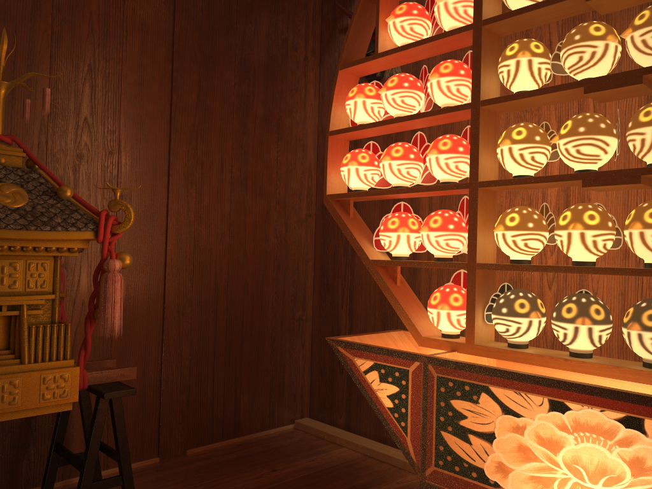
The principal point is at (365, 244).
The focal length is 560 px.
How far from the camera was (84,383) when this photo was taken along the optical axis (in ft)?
5.67

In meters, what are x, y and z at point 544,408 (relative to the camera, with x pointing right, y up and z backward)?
(0.39, -0.36, -1.23)

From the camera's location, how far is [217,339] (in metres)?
2.54

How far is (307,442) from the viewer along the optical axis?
2620 millimetres

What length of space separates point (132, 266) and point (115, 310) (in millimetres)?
671

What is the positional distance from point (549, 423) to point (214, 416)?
1736mm

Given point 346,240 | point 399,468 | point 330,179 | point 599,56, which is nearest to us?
point 599,56

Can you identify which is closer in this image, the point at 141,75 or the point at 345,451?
the point at 141,75

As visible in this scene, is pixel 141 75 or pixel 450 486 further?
pixel 141 75

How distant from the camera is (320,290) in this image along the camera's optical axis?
2.90 m

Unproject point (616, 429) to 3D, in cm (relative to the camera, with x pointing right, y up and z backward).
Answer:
(50, -37, -113)

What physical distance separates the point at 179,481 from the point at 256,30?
200 cm

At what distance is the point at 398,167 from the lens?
1.72 metres

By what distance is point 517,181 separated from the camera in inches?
56.7

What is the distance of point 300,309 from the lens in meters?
2.88

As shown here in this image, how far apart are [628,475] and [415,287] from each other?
1.41m

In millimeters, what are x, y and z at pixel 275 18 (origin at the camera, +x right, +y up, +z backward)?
(-441, 1106, -2758)

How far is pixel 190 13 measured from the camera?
242 centimetres

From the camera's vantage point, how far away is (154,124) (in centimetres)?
232

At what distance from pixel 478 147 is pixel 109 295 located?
1.13 meters

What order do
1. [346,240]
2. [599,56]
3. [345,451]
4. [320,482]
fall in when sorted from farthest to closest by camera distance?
[346,240]
[345,451]
[320,482]
[599,56]

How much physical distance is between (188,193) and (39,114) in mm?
627

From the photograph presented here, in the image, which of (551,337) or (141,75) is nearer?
(551,337)
